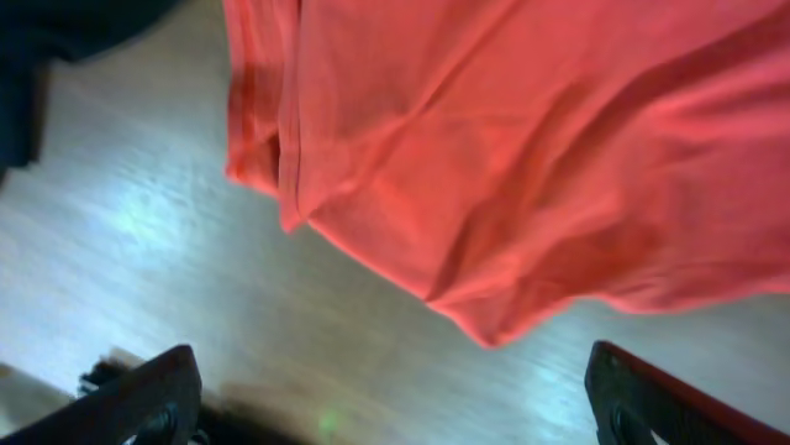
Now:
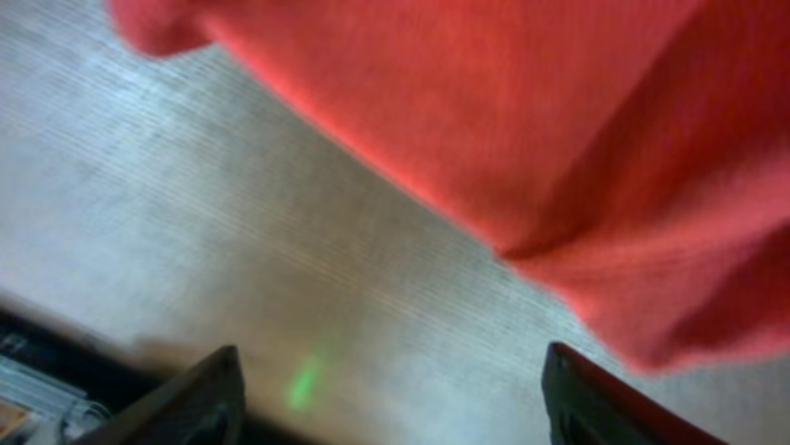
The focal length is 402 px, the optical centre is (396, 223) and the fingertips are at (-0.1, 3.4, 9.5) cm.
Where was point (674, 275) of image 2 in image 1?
[488, 300]
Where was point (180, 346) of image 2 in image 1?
[254, 386]
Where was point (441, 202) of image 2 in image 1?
[397, 279]
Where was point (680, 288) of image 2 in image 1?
[493, 307]
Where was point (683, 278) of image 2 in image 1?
[492, 303]
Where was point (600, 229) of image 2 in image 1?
[455, 283]
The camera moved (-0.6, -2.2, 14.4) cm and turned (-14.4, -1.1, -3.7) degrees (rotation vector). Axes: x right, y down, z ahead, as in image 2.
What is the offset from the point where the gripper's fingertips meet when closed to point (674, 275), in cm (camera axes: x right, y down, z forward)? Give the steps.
Same point in image 1: (488, 300)
Lens distortion: small
With the camera's turn undone = (488, 300) rotated by (14.4, 1.1, 3.7) degrees = (493, 204)
Disparity in x = 493 - 674 = -181 px
Pixels from centre = 493 - 396 = 97 px
Depth = (focal length * move right - pixels from centre * move ahead) / disparity = (402 * (-0.6) - 97 * 14.4) / (-181) = (-241.2 - 1396.8) / (-181) = -1638 / (-181) = 9.0 cm
Right of the camera = (x - centre x) * depth / focal length = (674 - 396) * 9.0 / 402 = 6.2 cm
Down from the camera = (y - centre y) * depth / focal length = (275 - 223) * 9.0 / 402 = 1.2 cm
Offset = (right, down, depth) - fingertips = (6.2, 1.2, 9.0) - (-0.1, 3.4, 9.5) = (6.3, -2.2, -0.5) cm
Between the fingers? no
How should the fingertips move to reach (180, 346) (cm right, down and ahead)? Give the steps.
Same point in image 1: (254, 386)
Lens distortion: small
With the camera's turn undone = (254, 386) rotated by (14.4, 1.1, 3.7) degrees = (265, 268)
Disparity in x = 265 - 180 = 85 px
Pixels from centre = 265 - 396 = -131 px
Depth = (focal length * move right - pixels from centre * move ahead) / disparity = (402 * (-0.6) - (-131) * 14.4) / 85 = (-241.2 - (-1886.4)) / 85 = 1645.2 / 85 = 19.4 cm
Right of the camera = (x - centre x) * depth / focal length = (180 - 396) * 19.4 / 402 = -10.4 cm
Down from the camera = (y - centre y) * depth / focal length = (346 - 223) * 19.4 / 402 = 5.9 cm
Offset = (right, down, depth) - fingertips = (-10.4, 5.9, 19.4) - (-0.1, 3.4, 9.5) = (-10.3, 2.5, 9.9) cm
Between the fingers? no
